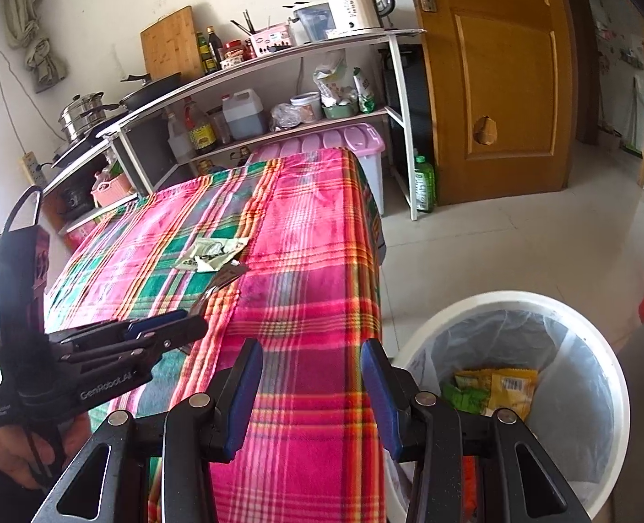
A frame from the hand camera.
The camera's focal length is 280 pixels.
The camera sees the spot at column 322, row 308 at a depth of 211 millimetres.
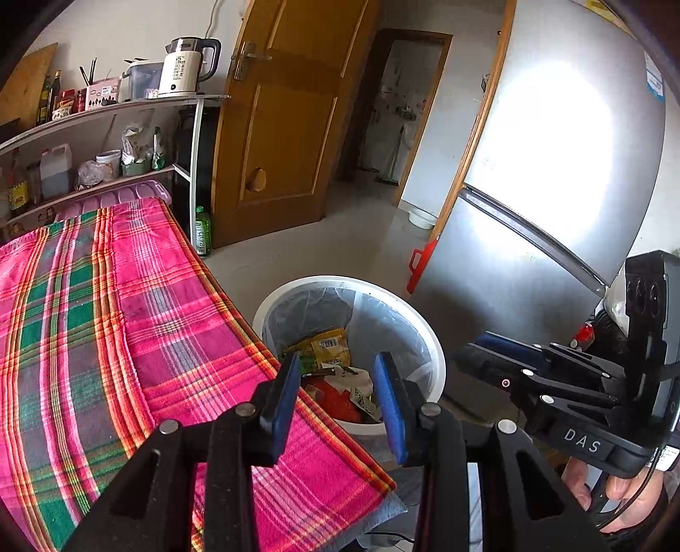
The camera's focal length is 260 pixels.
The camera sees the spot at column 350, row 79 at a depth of 1100 millimetres.
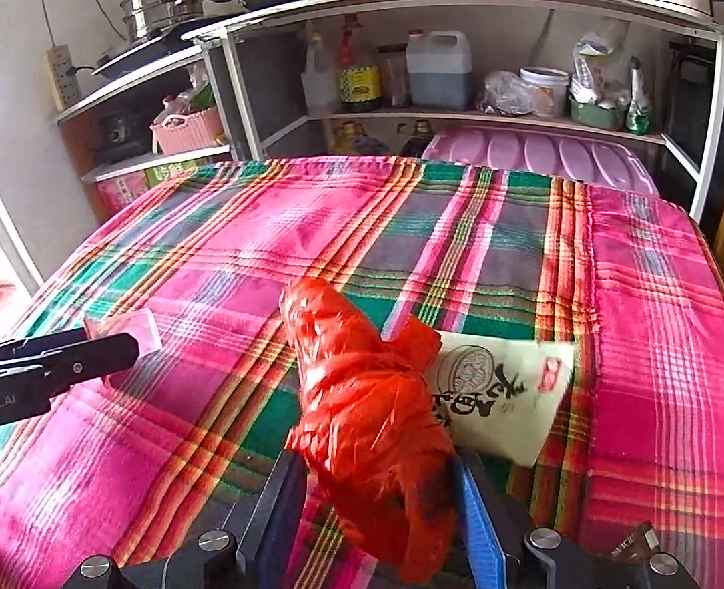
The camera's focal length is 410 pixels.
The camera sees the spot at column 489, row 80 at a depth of 919 millimetres.
